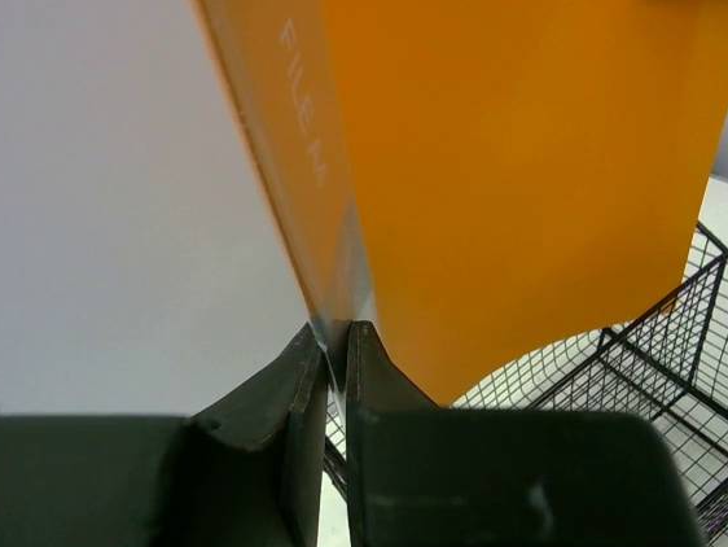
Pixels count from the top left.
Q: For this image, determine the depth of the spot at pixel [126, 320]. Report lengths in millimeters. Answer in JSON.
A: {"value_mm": 349}
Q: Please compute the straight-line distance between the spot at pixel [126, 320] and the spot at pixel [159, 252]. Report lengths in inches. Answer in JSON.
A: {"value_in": 2.3}
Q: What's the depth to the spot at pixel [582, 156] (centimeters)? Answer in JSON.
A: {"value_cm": 21.6}
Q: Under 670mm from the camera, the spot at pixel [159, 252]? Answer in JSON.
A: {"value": true}
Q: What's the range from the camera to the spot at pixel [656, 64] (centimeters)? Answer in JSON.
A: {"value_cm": 20.6}
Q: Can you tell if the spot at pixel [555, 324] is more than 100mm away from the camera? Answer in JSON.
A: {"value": true}
